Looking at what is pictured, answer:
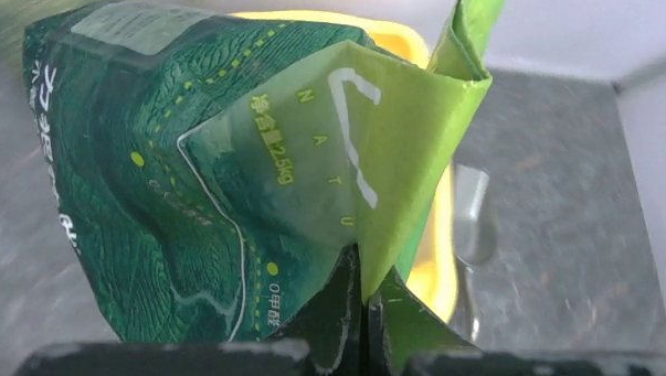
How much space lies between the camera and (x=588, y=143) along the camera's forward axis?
2.606ft

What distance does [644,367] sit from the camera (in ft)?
0.103

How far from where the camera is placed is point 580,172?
771 millimetres

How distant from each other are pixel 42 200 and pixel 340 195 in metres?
0.450

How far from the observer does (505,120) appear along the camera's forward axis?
734mm

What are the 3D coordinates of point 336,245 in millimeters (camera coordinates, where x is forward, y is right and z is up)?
(135, 1, -16)

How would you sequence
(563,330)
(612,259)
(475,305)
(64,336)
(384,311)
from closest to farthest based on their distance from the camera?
(384,311) < (64,336) < (475,305) < (563,330) < (612,259)

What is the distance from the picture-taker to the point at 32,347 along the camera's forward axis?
450mm

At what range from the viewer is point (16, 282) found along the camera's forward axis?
0.458 meters

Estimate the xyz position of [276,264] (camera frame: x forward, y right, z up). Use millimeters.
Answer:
(150, -17, -24)

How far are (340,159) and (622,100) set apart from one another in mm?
959

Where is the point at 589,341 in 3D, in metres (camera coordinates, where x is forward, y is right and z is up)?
(0.692, 0.391, -0.235)

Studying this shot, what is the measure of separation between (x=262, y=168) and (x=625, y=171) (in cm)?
87.3

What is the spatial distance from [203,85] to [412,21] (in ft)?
1.749

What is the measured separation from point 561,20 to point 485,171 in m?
0.239

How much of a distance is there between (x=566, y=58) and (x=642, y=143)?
251mm

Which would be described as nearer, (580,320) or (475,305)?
(475,305)

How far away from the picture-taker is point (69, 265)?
47.5cm

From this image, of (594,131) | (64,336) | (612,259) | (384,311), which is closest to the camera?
(384,311)

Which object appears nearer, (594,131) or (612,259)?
(612,259)

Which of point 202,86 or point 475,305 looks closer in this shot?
point 202,86

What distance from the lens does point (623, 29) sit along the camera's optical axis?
2.250 ft

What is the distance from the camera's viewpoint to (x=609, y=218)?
30.39 inches
